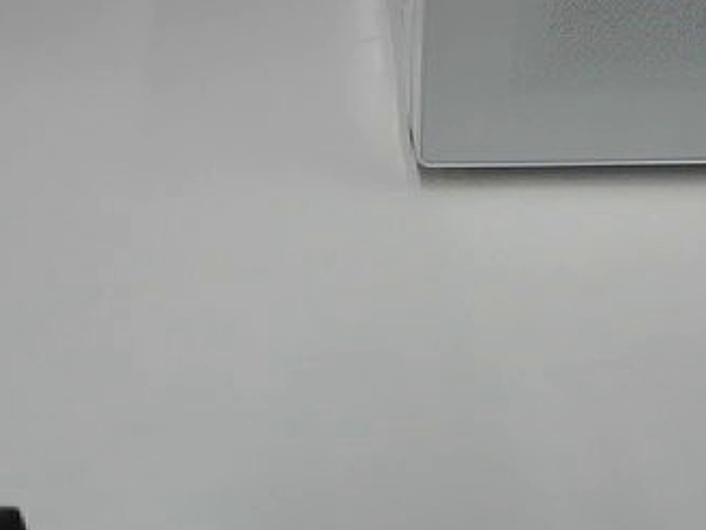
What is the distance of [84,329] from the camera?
485 mm

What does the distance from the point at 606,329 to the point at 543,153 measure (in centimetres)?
10.2

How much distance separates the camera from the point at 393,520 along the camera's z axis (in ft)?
1.36

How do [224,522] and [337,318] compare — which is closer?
[224,522]

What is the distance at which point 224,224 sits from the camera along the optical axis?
530mm

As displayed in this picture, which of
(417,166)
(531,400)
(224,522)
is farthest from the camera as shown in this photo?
(417,166)

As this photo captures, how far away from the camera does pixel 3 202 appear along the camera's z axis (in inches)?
21.33

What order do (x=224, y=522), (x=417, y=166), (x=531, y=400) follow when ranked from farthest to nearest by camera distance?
1. (x=417, y=166)
2. (x=531, y=400)
3. (x=224, y=522)

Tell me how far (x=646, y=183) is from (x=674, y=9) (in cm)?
10.4

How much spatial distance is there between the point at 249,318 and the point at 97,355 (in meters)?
0.07

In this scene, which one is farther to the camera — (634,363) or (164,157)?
(164,157)

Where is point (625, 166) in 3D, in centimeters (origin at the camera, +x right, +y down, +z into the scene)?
(14.5, -5.3, 55.4)

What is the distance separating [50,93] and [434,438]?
30.3 centimetres

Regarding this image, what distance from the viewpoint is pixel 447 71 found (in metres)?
0.49

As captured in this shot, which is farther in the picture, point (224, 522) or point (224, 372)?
point (224, 372)

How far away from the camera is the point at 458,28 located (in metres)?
0.47

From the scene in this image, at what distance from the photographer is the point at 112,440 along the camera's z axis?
0.44 metres

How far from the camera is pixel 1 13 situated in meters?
0.65

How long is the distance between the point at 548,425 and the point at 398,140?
196mm

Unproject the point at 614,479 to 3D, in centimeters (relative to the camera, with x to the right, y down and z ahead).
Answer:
(10.7, 8.8, 42.2)

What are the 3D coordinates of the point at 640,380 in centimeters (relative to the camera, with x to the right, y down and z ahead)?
(12.7, 5.1, 45.6)

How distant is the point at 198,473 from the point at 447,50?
8.37 inches

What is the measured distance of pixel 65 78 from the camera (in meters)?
0.61
